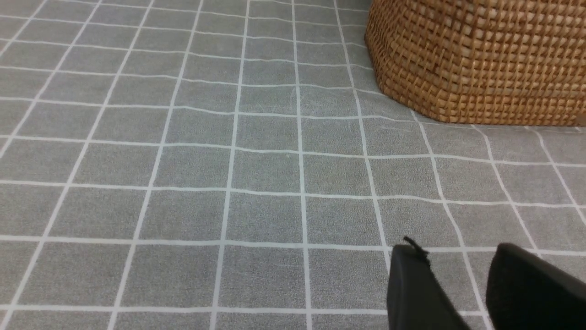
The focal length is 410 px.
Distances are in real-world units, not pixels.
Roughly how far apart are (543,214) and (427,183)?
3.05 inches

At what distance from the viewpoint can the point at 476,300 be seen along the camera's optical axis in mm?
229

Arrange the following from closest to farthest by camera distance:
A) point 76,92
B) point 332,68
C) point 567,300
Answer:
point 567,300, point 76,92, point 332,68

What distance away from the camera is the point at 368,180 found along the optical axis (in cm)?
28.3

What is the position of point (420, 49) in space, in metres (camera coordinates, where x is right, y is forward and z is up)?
(0.095, 0.317, 0.092)

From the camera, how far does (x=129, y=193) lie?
256 mm

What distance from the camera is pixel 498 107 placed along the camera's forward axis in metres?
0.328

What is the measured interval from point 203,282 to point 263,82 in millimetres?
189

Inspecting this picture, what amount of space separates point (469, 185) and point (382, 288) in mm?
110

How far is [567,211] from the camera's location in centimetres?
28.2

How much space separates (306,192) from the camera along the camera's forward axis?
27.1 centimetres

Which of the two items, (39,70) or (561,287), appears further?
(39,70)

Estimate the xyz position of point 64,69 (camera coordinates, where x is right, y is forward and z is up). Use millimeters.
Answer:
(-187, 337, 81)

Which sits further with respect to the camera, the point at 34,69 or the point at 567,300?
the point at 34,69

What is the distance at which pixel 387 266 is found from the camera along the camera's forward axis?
0.780 feet

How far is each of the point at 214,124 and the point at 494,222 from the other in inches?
8.06

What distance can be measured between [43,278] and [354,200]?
181 millimetres

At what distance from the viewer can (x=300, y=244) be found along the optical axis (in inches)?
9.53

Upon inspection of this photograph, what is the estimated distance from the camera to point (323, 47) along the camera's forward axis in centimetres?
40.1

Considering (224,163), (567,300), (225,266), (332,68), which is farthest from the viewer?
(332,68)

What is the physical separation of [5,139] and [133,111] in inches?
3.28

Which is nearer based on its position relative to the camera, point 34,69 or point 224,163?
point 224,163

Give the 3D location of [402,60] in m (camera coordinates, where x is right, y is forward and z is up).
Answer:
(0.086, 0.332, 0.088)
